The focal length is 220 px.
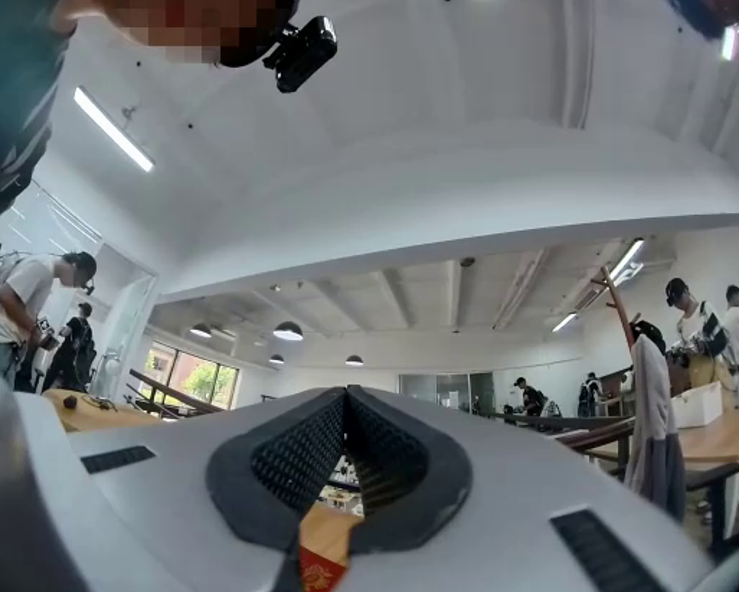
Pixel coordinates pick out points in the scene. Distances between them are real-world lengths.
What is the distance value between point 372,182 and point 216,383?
7.283m

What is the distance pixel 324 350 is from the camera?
6.809 m

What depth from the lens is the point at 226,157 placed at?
213.5 centimetres

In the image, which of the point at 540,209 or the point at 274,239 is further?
the point at 274,239

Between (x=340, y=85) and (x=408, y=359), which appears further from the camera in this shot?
(x=408, y=359)

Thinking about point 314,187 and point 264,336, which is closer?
point 314,187

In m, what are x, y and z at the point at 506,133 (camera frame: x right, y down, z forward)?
(1.359, -1.521, 1.614)

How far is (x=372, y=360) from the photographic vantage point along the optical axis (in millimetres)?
6418

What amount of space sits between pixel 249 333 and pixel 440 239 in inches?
254.88

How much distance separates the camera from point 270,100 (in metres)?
1.607

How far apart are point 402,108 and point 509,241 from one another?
1686 millimetres

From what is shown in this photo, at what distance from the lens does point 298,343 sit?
7.082 metres

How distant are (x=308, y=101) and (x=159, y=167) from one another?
2.402m

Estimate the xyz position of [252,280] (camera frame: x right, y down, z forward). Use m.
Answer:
(-1.089, -0.138, 1.863)

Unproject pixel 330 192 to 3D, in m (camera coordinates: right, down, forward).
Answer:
(-0.371, -1.017, 1.969)

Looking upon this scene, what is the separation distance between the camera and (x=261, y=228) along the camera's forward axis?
2.090 metres

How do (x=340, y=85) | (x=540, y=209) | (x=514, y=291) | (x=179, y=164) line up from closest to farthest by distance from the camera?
(x=540, y=209) → (x=340, y=85) → (x=179, y=164) → (x=514, y=291)

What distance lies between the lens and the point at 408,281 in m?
4.522

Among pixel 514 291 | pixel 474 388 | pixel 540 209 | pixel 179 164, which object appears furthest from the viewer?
pixel 474 388

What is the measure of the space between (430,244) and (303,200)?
143.9 centimetres

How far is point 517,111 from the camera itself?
1.580 meters

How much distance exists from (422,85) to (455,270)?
111.61 inches

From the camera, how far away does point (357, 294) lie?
5019mm
